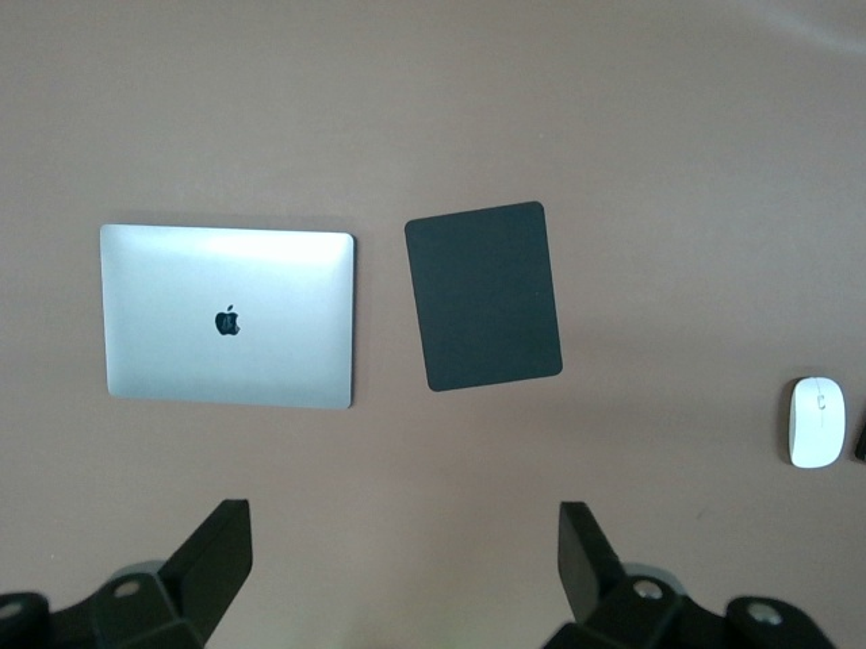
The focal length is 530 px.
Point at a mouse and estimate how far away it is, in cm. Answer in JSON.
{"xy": [819, 423], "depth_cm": 60.9}
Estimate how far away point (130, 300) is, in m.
0.631
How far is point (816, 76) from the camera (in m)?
0.584
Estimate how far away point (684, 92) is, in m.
0.590
